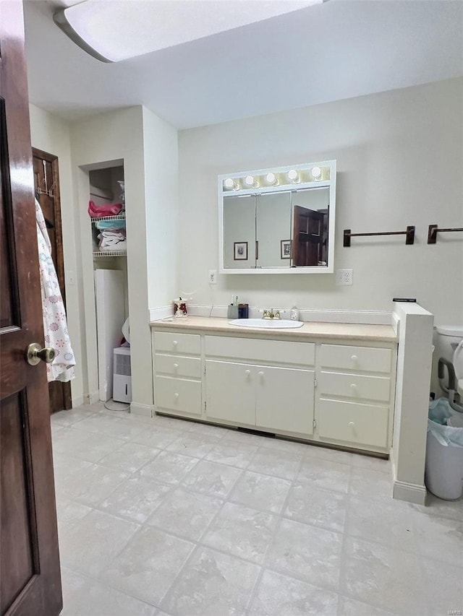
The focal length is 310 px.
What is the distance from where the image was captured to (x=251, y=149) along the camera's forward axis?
8.23 feet

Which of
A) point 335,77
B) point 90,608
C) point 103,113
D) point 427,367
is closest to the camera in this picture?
point 90,608

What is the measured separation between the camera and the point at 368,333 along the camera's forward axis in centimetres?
192

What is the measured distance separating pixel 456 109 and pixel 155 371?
9.09 ft

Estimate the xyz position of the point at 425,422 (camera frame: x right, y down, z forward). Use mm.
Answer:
(961, 567, 1556)

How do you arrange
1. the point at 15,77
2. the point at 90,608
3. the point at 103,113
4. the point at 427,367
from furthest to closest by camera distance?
1. the point at 103,113
2. the point at 427,367
3. the point at 90,608
4. the point at 15,77

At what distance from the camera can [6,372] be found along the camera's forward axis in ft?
2.73

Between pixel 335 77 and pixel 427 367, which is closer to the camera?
pixel 427 367

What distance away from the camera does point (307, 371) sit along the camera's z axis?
6.73 ft

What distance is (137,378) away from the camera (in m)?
2.58

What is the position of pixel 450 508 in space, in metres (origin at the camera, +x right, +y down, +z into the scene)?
(1.08, 0.99, 1.55)

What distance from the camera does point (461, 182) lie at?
2.03 meters

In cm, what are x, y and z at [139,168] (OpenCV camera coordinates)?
(-70, -105, 236)

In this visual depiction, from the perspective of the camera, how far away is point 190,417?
8.03 ft

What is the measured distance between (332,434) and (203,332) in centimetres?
110

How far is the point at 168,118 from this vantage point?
8.20 feet

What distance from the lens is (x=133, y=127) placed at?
7.69 ft

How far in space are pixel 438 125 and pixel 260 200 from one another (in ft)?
4.13

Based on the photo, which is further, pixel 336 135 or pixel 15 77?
pixel 336 135

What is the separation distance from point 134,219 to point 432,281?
2196 mm

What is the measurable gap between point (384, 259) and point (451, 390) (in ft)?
3.12

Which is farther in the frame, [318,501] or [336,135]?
[336,135]

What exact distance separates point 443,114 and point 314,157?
828mm
